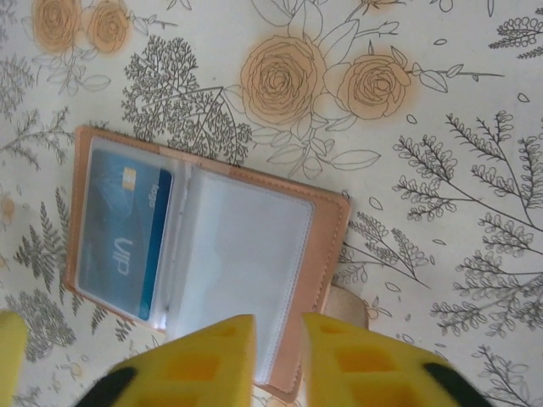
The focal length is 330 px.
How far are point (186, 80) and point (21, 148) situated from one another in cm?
13.4

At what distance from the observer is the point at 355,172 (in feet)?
0.467

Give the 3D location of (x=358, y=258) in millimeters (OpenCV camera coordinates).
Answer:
(37, 24, 146)

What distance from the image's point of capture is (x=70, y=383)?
0.226 meters

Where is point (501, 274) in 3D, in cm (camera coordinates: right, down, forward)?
(8.8, 2.8, 12.7)

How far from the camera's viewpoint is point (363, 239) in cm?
14.4

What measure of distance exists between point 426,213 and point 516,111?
0.158 ft

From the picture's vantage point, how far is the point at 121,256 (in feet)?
0.597

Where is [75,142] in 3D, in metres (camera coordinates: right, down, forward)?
(-0.120, -0.037, 0.198)

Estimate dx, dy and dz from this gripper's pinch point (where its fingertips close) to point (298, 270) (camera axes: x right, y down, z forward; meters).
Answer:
(0.010, -0.004, 0.063)

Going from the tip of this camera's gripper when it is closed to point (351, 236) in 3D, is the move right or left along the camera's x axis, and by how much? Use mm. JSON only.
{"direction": "right", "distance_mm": 33}

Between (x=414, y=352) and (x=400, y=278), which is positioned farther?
(x=400, y=278)

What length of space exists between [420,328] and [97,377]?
0.670 feet

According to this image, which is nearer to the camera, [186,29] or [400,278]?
[400,278]

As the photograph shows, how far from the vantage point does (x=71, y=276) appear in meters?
0.205

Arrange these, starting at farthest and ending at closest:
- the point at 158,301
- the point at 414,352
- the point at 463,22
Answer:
the point at 158,301
the point at 463,22
the point at 414,352

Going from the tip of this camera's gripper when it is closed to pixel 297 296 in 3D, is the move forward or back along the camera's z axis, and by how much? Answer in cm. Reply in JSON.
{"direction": "forward", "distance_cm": 6.5}

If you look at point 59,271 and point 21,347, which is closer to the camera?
point 21,347

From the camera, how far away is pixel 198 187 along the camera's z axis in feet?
0.552

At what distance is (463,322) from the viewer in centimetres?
13.4

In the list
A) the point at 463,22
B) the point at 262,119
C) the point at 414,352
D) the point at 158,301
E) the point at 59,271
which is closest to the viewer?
the point at 414,352

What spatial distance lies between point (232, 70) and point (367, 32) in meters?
0.063

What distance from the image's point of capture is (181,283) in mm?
182

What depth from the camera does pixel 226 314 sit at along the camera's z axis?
0.571ft

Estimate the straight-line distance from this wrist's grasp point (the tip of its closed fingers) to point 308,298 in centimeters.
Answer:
6.6

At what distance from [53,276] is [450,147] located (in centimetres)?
24.6

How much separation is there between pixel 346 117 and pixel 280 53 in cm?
4.2
